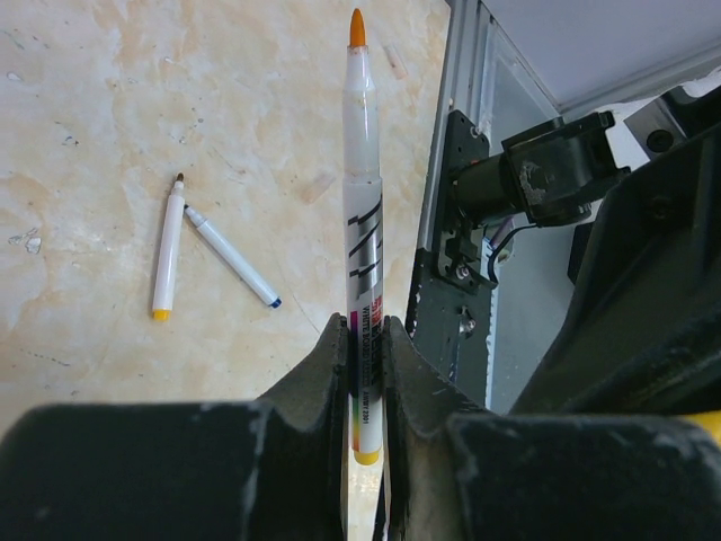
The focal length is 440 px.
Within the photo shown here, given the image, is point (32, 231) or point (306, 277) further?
point (306, 277)

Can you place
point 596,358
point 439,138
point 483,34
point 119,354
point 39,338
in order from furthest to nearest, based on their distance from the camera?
1. point 483,34
2. point 439,138
3. point 119,354
4. point 39,338
5. point 596,358

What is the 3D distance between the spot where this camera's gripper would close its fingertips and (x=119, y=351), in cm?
15.3

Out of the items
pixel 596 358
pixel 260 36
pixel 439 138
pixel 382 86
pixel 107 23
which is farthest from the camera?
pixel 439 138

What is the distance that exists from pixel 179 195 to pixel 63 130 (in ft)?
0.209

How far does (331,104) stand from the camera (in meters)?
0.365

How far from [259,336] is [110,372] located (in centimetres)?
8.8

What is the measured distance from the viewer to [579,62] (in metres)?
0.656

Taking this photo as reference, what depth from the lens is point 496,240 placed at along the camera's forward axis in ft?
1.587

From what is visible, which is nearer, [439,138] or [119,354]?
[119,354]

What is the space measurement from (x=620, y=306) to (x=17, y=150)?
0.852ft

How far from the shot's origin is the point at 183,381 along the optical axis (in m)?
0.247

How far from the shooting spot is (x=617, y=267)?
9.8cm

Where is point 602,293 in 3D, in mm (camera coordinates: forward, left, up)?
(93, -50, -5)

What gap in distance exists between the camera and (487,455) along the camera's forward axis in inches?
1.32

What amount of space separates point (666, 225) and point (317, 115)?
29.4cm

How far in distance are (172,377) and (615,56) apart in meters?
0.724

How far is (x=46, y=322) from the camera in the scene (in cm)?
20.8

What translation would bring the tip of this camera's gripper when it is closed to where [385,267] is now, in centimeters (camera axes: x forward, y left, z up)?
(22.9, -1.6, 2.2)

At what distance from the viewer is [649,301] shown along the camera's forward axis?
0.253ft

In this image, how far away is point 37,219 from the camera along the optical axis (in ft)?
0.694

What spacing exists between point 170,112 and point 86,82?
0.045m

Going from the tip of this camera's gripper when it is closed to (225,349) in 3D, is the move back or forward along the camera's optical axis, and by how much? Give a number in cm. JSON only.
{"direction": "forward", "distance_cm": 11.8}

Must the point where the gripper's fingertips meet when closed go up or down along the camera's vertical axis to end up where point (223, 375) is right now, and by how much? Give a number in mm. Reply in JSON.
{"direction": "down", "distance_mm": 44}

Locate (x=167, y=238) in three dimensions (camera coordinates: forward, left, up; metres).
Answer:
(0.247, 0.112, 0.019)

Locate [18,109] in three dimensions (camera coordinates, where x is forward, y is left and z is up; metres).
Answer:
(0.213, 0.170, 0.079)
